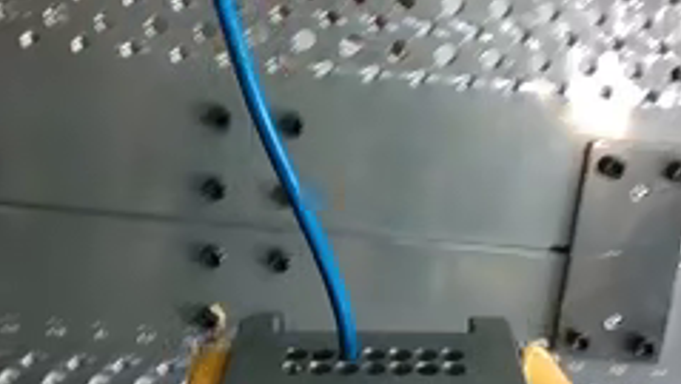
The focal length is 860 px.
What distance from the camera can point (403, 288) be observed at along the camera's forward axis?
38.6 centimetres

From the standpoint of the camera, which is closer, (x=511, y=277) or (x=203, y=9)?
(x=203, y=9)

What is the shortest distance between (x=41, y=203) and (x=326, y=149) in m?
0.125

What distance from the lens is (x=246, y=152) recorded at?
1.217 ft

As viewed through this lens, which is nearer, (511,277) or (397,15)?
(397,15)

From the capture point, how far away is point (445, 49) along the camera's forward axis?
367 millimetres

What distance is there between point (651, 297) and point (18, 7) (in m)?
0.299

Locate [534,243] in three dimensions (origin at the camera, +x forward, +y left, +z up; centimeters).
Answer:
(38.4, -8.7, -2.3)

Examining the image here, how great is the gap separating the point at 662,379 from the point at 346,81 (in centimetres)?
20.6

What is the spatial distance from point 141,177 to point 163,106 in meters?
0.032

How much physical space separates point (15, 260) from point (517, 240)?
0.727ft

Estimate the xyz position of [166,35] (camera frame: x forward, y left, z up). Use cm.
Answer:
(36.0, 7.1, 6.4)

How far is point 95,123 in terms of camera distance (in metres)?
0.367

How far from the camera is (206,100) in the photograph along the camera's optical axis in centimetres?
36.6

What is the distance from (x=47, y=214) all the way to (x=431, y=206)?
0.167 m

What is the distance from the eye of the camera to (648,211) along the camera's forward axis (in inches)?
14.86

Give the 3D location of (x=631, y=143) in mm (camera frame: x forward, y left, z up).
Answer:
(374, -126, 21)

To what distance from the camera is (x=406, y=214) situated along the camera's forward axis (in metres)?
0.379

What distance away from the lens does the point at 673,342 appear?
1.300 ft

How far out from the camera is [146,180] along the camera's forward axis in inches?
14.66
